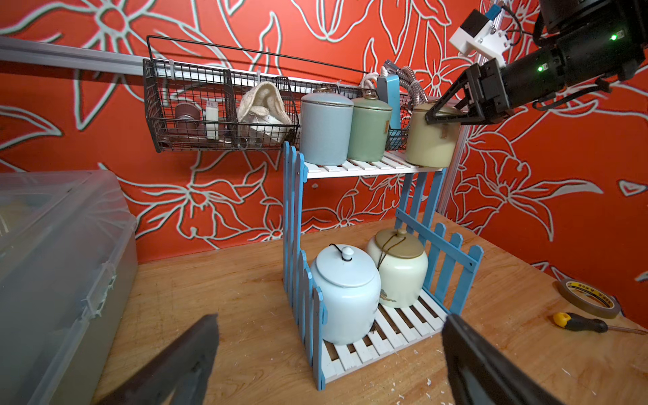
would 70 millimetres of forward travel leave the gripper short of the pale blue pot at (347, 298)
Return a boolean.
True

From the camera, how far is the big cream pot at (399, 273)? A rough figure will do. Don't use digits.
Four hundred twenty-two millimetres.

fingers to the green jar at (368, 129) how far
A rough figure will do. Don't use digits.
Three hundred nine millimetres.

Does the small cream jar at (429, 143) appear on the left or right relative to the tool tip?
Right.

What's the approach-axis offset to the blue-grey jar at (326, 133) from the fingertips? A rough figure will do. Don't use digits.
Two hundred fifty-seven millimetres.

If the hand keeps moving straight where it points, how far until the fingertips are level with the small cream jar at (429, 143)? A rough figure will do. Don't use digits.
Three hundred two millimetres.

How much should the hand move in the plane perpendicular to the gripper's axis to point right at the blue-grey jar at (326, 133)? A rough figure will do. Don't use digits.
Two millimetres left and seventeen millimetres up.

